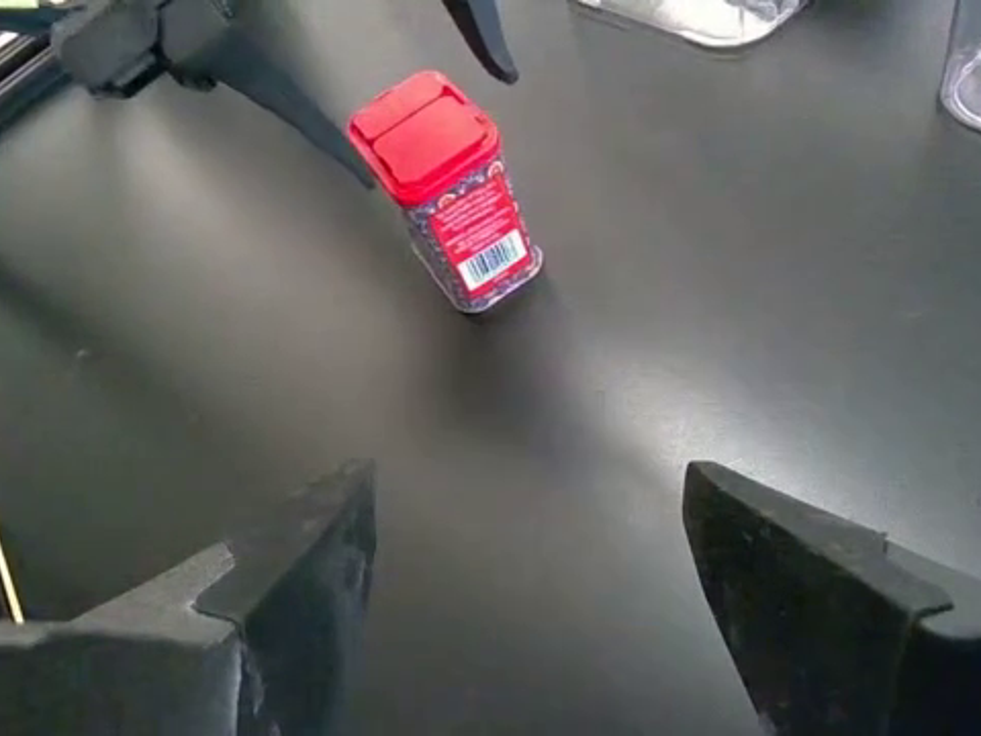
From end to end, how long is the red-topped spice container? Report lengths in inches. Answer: Roughly 4.0 inches.
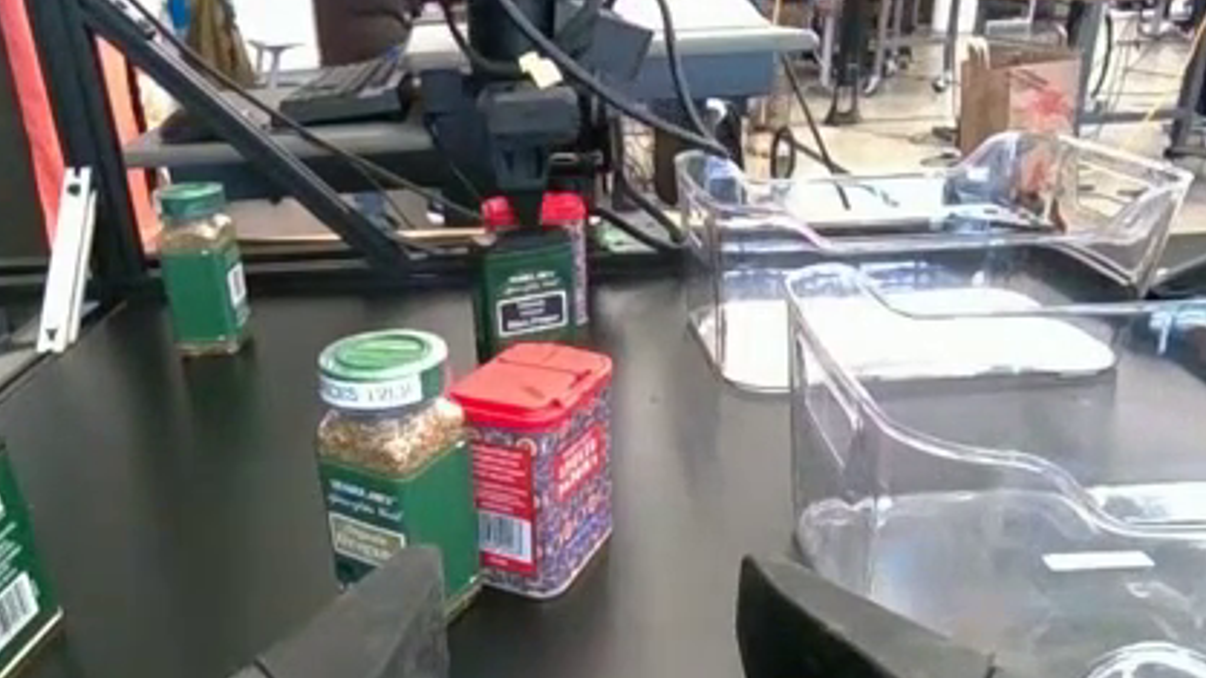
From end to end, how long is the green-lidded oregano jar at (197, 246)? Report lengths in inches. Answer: Roughly 4.8 inches.
